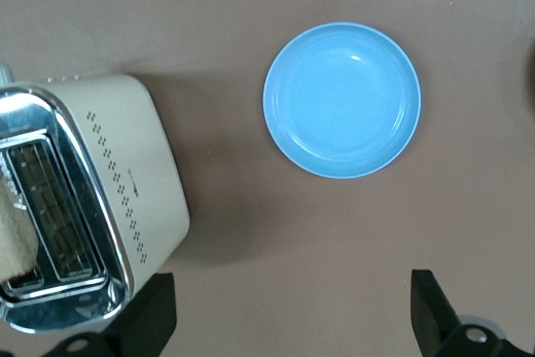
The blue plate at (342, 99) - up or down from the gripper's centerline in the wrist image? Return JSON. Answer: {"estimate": "up"}
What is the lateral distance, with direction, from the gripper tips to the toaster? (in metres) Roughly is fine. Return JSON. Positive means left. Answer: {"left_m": 0.20}
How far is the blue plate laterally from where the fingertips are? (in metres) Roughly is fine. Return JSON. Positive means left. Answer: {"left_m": -0.04}
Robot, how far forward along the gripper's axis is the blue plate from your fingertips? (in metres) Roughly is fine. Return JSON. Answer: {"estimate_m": 0.36}
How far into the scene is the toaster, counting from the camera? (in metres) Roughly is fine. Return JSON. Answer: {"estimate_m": 0.39}
